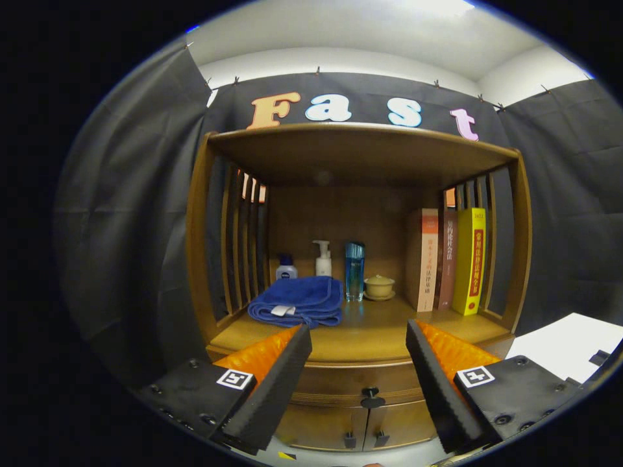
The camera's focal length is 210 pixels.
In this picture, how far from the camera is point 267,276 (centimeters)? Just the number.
62.6
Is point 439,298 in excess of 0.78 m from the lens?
No.
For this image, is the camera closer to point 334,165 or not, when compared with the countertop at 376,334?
No.
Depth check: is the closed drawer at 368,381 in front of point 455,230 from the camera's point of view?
Yes.
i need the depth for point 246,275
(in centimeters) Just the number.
49.3
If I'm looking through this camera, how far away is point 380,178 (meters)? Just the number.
0.525
